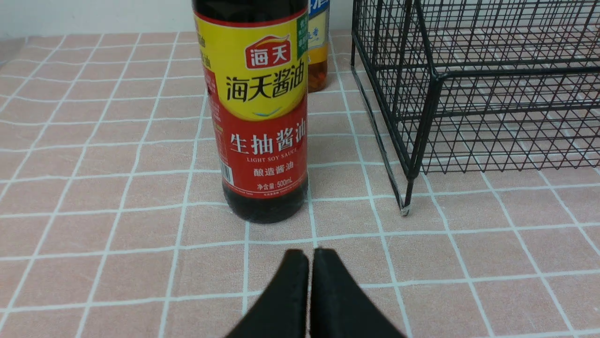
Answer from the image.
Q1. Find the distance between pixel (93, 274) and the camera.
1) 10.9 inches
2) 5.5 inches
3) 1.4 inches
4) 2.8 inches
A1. 1)

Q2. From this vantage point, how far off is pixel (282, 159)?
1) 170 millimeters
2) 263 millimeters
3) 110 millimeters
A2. 2)

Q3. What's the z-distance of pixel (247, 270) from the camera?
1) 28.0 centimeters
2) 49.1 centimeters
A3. 1)

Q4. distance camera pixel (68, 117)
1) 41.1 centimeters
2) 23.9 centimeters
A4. 1)

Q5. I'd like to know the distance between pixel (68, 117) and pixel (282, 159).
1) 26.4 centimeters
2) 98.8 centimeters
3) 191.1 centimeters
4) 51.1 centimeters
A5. 1)

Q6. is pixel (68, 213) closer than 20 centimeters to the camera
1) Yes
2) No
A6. 2)

